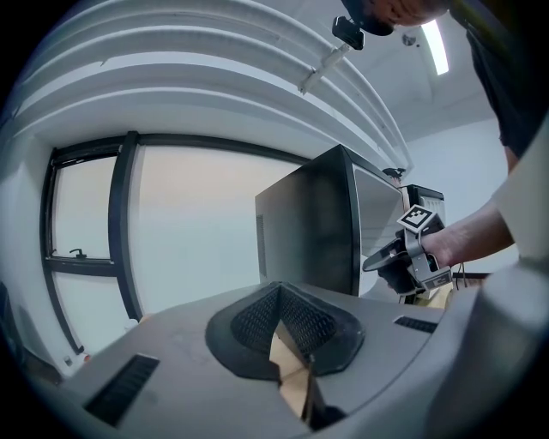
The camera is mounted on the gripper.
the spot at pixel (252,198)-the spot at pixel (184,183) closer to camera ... spot at pixel (184,183)
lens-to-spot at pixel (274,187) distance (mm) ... 317
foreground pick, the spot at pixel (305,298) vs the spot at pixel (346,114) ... spot at pixel (305,298)
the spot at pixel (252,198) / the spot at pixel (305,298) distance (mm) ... 915
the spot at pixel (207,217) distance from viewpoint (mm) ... 784
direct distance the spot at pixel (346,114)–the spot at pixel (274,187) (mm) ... 1127
